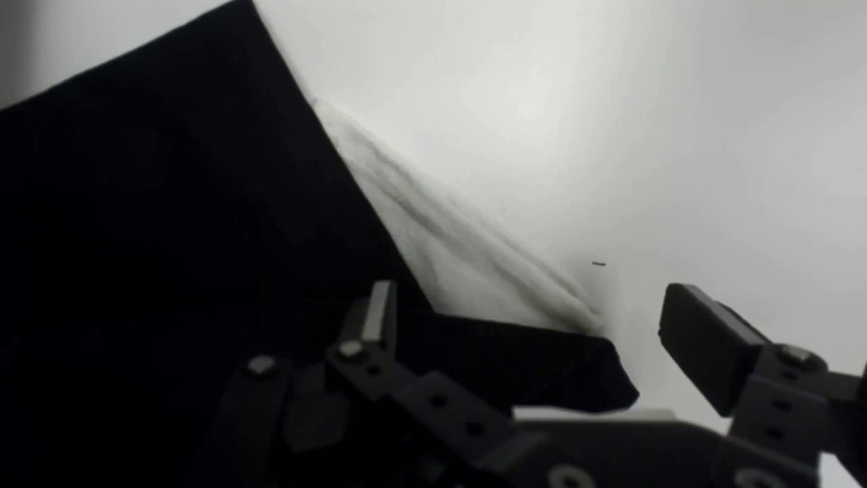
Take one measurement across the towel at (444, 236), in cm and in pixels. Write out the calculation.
Physical span: about 3.7 cm
Endpoints: (415, 278), (467, 205)
Apparent span = sqrt((467 - 415)^2 + (278 - 205)^2) = 90 px
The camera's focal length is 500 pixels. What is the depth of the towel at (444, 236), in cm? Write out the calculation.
Depth = focal length * physical span / apparent span = 500 * 3.7 / 90 = 20.6 cm
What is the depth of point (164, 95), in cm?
20.8
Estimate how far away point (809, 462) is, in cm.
7.9
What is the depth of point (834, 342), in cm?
18.4
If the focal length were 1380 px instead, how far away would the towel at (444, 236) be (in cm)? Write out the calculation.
Depth = focal length * physical span / apparent span = 1380 * 3.7 / 90 = 56.7 cm
